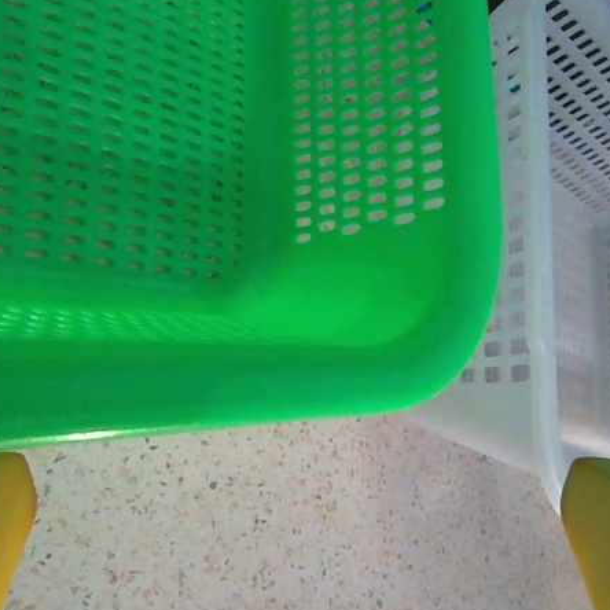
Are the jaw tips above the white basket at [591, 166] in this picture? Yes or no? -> No.
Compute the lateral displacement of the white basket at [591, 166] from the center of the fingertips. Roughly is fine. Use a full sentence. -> Relative to the jaws, the side-to-side position of the white basket at [591, 166] is 9 in to the right.
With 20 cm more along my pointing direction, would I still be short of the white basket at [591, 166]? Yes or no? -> Yes.
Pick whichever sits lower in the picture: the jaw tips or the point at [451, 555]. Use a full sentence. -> In the picture, the point at [451, 555] appears lower than the jaw tips.
